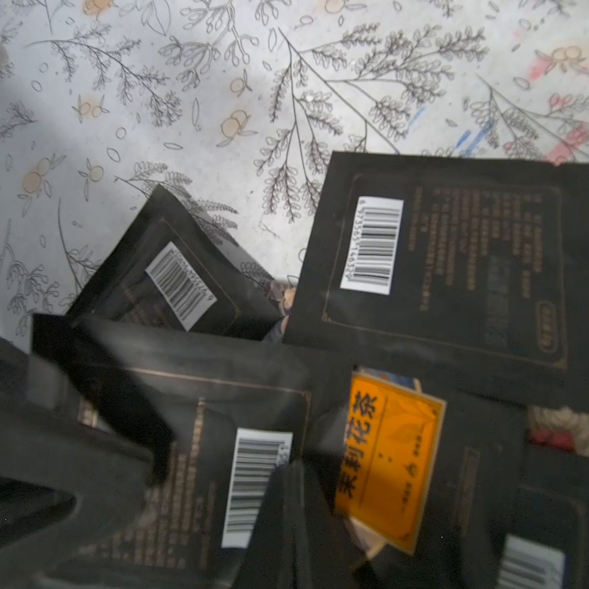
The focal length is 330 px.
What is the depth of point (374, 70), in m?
0.138
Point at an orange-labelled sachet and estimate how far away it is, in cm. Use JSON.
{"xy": [387, 459], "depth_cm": 9.1}
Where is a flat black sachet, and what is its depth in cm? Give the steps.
Position in the image: (452, 276)
Endpoints: (453, 388), (482, 159)
Size in pixels = √((482 - 453)² + (388 - 159)²) = 231 px
Physical size ≈ 7.8 cm
Depth = focal length · physical size / size in pixels = 330 · 7.8 / 231 = 11.1 cm
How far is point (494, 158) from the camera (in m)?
0.119
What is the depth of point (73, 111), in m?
0.180
